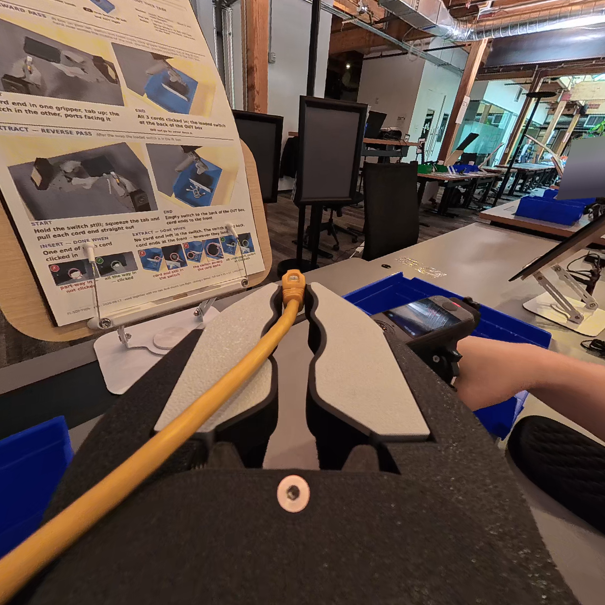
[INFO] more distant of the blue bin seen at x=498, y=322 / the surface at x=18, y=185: the blue bin seen at x=498, y=322
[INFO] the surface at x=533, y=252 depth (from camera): 1.294 m
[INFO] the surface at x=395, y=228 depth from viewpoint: 1.402 m
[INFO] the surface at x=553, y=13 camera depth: 3.945 m
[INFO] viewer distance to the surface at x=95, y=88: 0.305 m
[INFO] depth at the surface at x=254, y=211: 0.450 m
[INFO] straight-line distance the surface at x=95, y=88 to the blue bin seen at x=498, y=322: 0.684 m
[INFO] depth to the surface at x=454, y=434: 0.065 m
